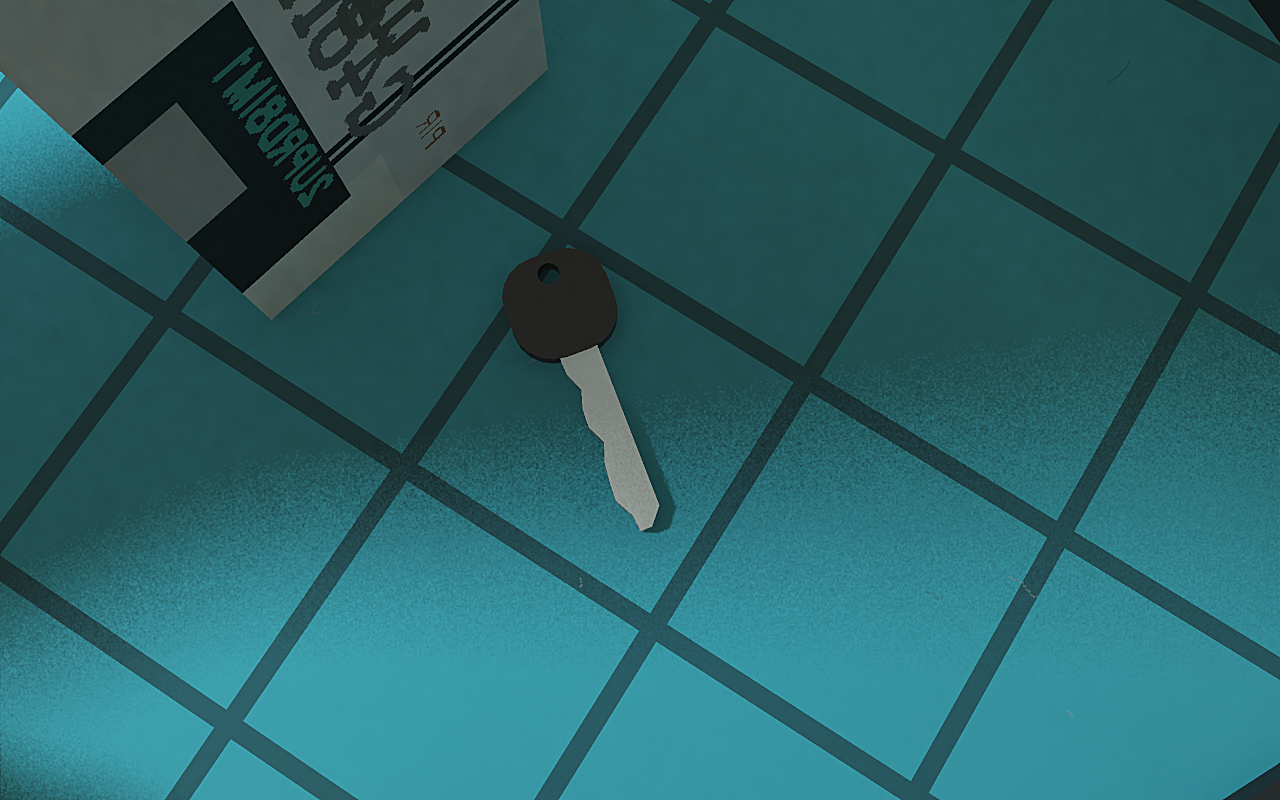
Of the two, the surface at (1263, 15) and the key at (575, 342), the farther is the key at (575, 342).
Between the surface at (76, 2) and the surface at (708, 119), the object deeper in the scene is the surface at (708, 119).
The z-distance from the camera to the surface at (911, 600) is 0.21 m.
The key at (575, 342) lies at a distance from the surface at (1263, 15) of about 0.12 m.
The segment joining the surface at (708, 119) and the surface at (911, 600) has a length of 0.10 m.
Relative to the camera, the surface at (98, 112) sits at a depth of 0.14 m.
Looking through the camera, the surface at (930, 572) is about 0.21 m away.
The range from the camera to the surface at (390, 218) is 0.22 m.
